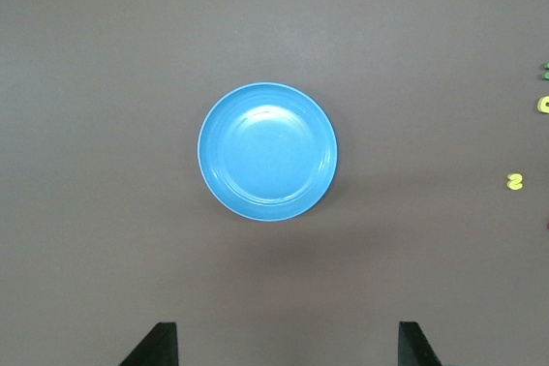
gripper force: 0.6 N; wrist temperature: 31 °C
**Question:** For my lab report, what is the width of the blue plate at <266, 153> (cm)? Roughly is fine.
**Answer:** 20

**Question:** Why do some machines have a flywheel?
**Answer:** A flywheel stores rotational energy and helps keep the machine's speed steady.

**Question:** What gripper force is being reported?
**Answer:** 0.6 N

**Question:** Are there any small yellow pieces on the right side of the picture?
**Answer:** Yes, there are small yellow pieces on the right.

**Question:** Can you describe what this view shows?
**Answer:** A round blue plate sits on a plain grey-brown surface, seen from above. A few small colourful pieces, including yellow ones, lie along the right side. Two dark gripper fingers poke in at the bottom edge.

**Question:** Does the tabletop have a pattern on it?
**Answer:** No, it is a plain, even surface with only soft shadows and some changes in brightness.

